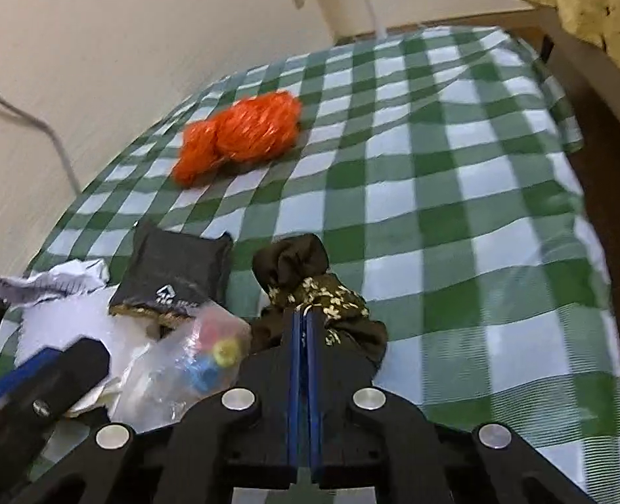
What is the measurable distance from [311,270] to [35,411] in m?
0.12

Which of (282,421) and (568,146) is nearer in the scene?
(282,421)

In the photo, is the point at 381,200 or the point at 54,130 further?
the point at 54,130

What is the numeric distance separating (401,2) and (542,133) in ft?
4.20

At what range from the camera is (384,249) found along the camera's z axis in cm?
21.3

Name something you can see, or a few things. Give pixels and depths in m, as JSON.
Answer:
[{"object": "camo cloth", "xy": [315, 297], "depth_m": 0.166}]

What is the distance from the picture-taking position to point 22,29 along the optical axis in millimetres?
313

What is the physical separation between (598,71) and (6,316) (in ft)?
2.94

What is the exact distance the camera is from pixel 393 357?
0.547ft

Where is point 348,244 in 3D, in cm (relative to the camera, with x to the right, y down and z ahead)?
(2.2, -0.4, 22.6)

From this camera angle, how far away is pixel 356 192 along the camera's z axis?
0.25 m

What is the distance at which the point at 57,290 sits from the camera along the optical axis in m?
0.24

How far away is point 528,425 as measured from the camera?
0.392 feet

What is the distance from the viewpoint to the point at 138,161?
1.383 ft

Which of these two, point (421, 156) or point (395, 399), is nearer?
point (395, 399)

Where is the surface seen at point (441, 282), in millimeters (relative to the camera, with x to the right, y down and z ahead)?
(62, 15, 183)

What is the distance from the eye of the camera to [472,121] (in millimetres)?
263

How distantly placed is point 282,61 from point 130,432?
503mm
